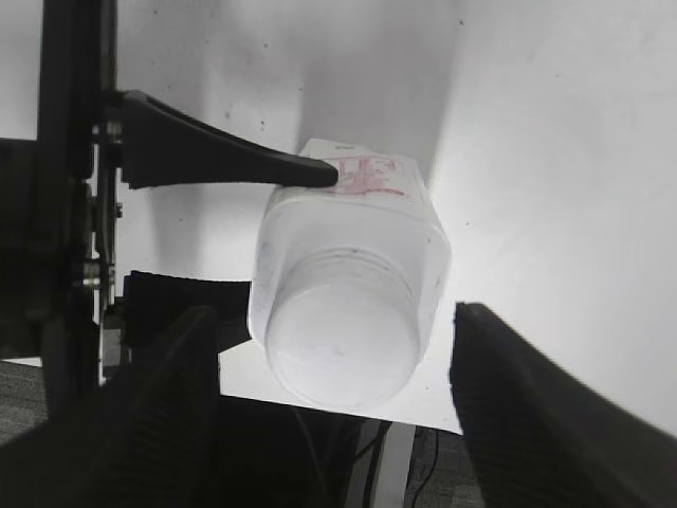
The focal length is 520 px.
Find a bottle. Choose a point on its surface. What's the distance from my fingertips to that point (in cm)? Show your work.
Where the fingertips would meet: at (336, 343), depth ~ 12.1 cm
Bottle: at (353, 253), depth ~ 14.2 cm
Ahead = object depth - fingertip depth = 14.2 - 12.1 = 2.1 cm
Right of the fingertips ~ 0.5 cm
Down from the fingertips ~ -2.0 cm
Total distance = sqrt(ahead**2 + right**2 + down**2) = sqrt(2.1**2 + 0.5**2 + (-2.0)**2) = 2.9 cm
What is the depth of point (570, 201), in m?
0.236
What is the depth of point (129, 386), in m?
0.084
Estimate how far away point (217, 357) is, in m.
0.120
